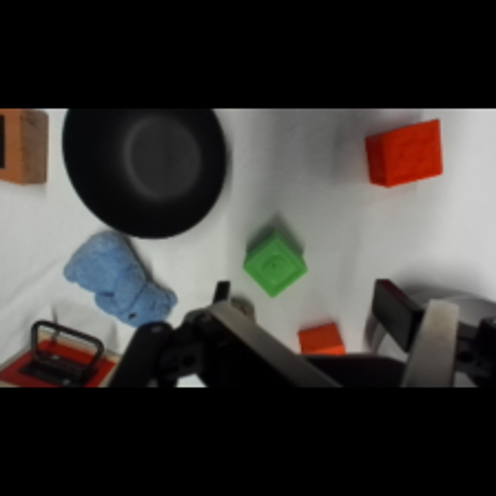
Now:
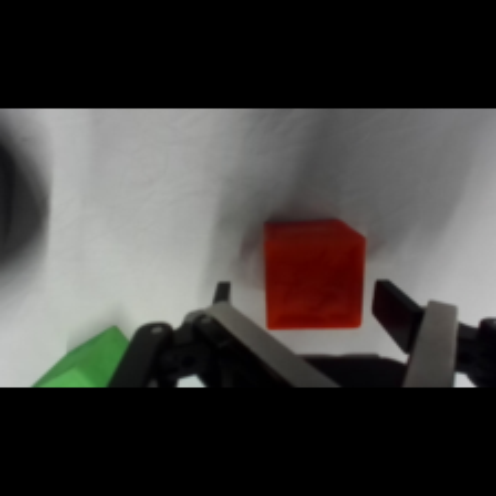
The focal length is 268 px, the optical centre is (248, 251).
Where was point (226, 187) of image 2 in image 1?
[337, 120]
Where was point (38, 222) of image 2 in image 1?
[226, 168]
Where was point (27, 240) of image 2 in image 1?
[220, 181]
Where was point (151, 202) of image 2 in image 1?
[293, 140]
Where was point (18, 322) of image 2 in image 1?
[216, 236]
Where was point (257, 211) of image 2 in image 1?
[358, 131]
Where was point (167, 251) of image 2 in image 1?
[304, 169]
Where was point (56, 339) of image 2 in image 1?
[240, 243]
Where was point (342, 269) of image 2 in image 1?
[423, 141]
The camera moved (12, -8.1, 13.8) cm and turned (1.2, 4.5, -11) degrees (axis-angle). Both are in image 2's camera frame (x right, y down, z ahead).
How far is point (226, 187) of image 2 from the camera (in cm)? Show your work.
In image 1: (337, 120)
Lens distortion: small
Corrected for the turn = (337, 120) rotated by (-1.2, -4.5, 11) degrees = (335, 147)
Shift in x = 335 - 226 = 109 px
Pixels from centre = 335 - 248 = 87 px
Depth = (focal length * move right - pixels from centre * move ahead) / shift = (268 * 12 - 87 * 13.8) / 109 = (3216 - 1200.6) / 109 = 2015.4 / 109 = 18.5 cm
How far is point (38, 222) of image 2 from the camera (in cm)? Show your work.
In image 1: (226, 168)
Lens distortion: small
Corrected for the turn = (226, 168) rotated by (-1.2, -4.5, 11) degrees = (221, 169)
Shift in x = 221 - 38 = 183 px
Pixels from centre = 221 - 248 = -27 px
Depth = (focal length * move right - pixels from centre * move ahead) / shift = (268 * 12 - (-27) * 13.8) / 183 = (3216 - (-372.6)) / 183 = 3588.6 / 183 = 19.6 cm
